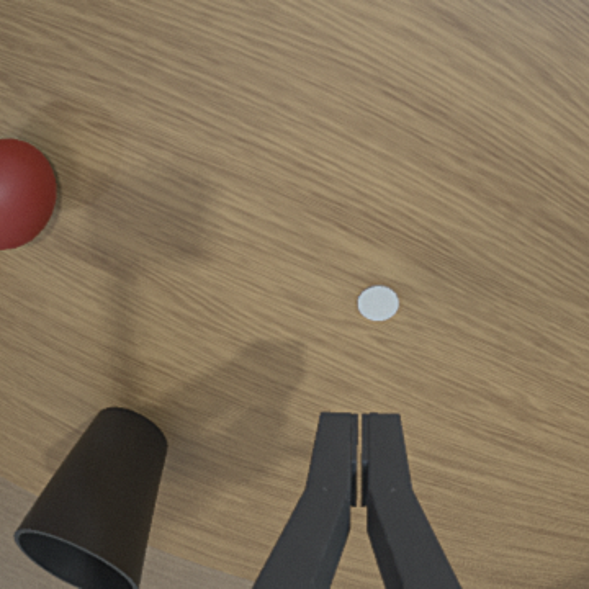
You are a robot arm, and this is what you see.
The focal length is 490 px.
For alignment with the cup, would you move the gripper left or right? left
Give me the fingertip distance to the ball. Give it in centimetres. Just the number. 16.5
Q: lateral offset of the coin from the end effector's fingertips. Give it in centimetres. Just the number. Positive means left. -0.8
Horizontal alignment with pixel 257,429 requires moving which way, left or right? left
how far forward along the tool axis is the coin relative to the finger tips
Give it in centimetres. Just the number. 9.2
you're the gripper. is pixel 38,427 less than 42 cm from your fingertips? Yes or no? Yes.
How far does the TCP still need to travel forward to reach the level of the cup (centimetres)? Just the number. 2.2
